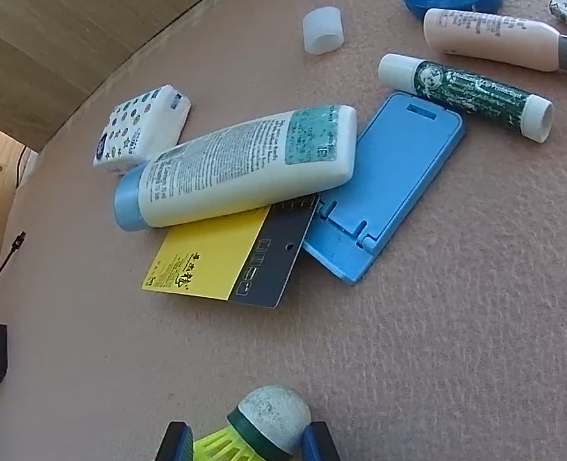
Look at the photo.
Q1. Please estimate how far the surface at x=27, y=443 lies from the surface at x=397, y=346. Answer in a sentence.
A1. The distance of the surface at x=27, y=443 from the surface at x=397, y=346 is about 35.0 centimeters.

Q2. I need to know: is the surface at x=178, y=378 nearer the camera than the surface at x=305, y=442 is? Answer yes or no.
A2. no

Q3. I want the one farther from the camera, the surface at x=397, y=346 or the surface at x=27, y=443. Answer in a sentence.
A3. For the surface at x=397, y=346 versus the surface at x=27, y=443, the deeper object is the surface at x=27, y=443.

Q4. How far is the surface at x=447, y=323 from me, looking through this camera? Answer in a sentence.
A4. The estimated depth of the surface at x=447, y=323 from the camera is 11.5 centimeters.

Q5. Depth estimate for the surface at x=312, y=296, please. Answer in a sentence.
A5. As far as I can tell, the surface at x=312, y=296 is 14.9 centimeters from the camera.

